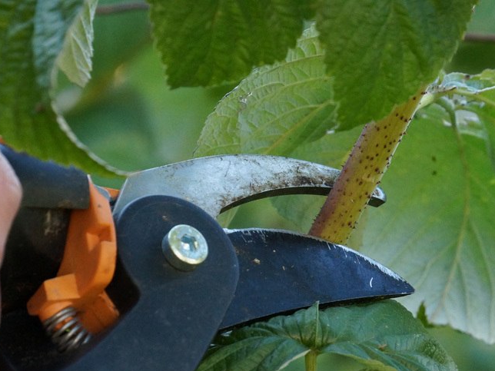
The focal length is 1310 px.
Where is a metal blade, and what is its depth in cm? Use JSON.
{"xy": [230, 182], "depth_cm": 31.5}
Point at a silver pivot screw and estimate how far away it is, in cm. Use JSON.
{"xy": [184, 247], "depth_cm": 29.1}
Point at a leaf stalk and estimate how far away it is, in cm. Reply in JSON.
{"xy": [363, 172], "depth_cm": 32.7}
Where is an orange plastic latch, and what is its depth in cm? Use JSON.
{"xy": [83, 269], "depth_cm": 28.5}
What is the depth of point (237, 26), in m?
0.27
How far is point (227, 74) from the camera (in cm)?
26.9
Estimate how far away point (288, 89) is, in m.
0.35
